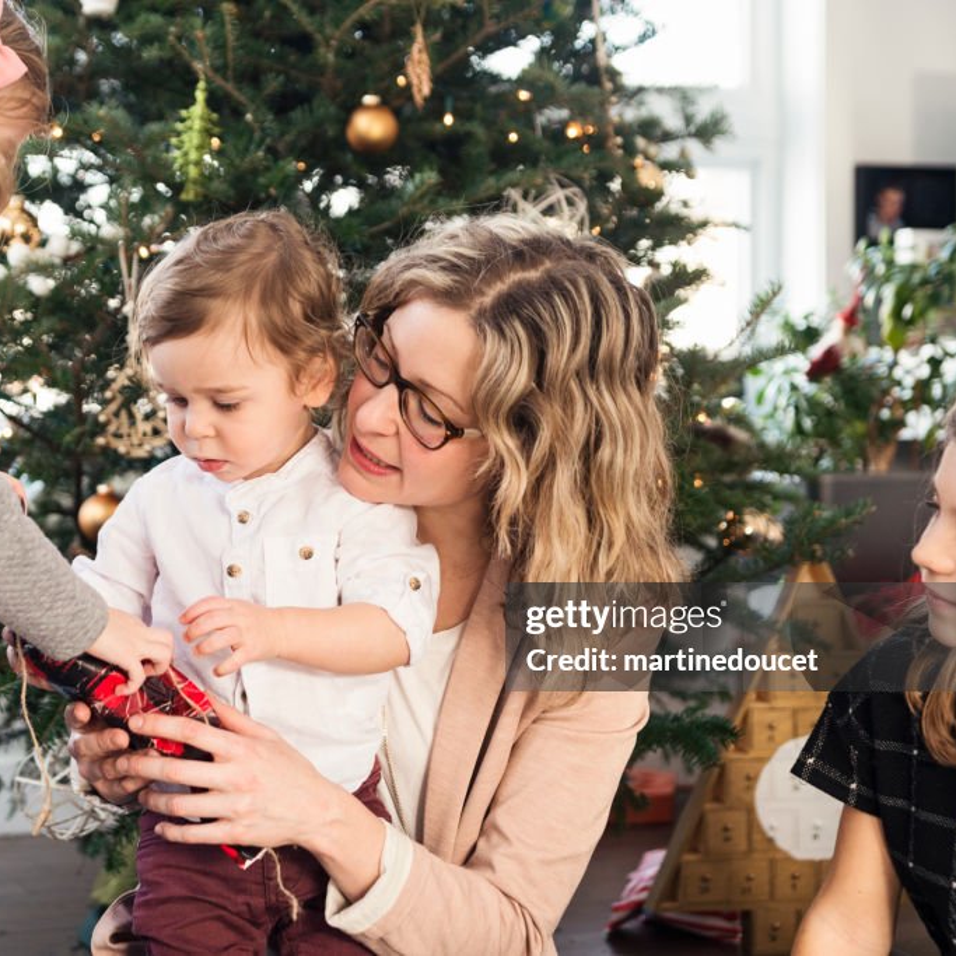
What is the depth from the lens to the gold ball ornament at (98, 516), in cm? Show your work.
Edges: (112, 486), (81, 535)
Real size across the view ≈ 8.8 cm
Apparent size = √((112 - 81)² + (535 - 486)²) = 58 px
Focal length ≈ 1410 px
Distance = focal length · real size / apparent size = 1410 · 8.8 / 58 = 213.9 cm
